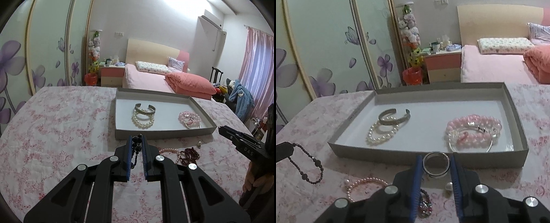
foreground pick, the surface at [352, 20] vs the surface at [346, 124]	the surface at [346, 124]
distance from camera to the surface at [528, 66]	114 centimetres
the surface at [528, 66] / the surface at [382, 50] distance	157 centimetres
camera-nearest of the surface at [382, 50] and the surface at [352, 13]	the surface at [352, 13]
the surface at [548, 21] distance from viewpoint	137 centimetres
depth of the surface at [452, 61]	190 centimetres
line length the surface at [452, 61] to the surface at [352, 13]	126 centimetres
